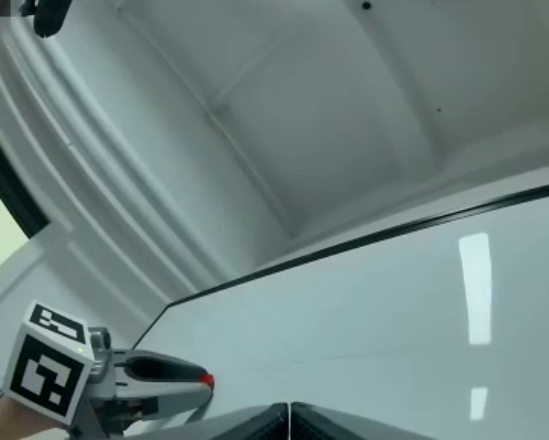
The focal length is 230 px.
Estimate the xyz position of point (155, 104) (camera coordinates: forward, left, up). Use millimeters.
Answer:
(1815, 959, 989)

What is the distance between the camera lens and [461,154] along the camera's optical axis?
5.014 feet

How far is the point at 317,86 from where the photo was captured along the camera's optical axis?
1763 mm

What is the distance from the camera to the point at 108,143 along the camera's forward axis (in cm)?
91.9

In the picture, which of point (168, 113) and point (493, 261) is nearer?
point (493, 261)

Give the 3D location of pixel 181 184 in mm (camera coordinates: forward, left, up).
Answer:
(1677, 669, 272)

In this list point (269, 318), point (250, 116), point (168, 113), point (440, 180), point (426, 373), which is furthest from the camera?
point (250, 116)

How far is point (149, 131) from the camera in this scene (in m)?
1.682

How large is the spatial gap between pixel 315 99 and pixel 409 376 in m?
2.034

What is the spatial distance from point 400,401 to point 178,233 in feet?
3.468

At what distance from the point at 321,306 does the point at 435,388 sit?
0.150 metres

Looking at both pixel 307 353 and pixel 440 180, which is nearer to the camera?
pixel 307 353

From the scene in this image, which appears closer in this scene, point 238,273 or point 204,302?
point 204,302

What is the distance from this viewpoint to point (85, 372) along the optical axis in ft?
0.416

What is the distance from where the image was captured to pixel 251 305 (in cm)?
34.0

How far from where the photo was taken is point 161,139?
5.661 feet

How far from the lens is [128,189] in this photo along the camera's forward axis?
105.6cm

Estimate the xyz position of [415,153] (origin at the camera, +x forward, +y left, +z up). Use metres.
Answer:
(1.613, -1.043, 0.555)

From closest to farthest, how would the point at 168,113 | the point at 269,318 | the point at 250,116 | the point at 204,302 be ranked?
1. the point at 269,318
2. the point at 204,302
3. the point at 168,113
4. the point at 250,116

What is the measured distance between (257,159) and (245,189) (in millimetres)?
353

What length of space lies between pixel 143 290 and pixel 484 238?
1472mm

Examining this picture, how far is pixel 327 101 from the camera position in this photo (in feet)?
5.880

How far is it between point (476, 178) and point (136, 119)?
7.769 ft
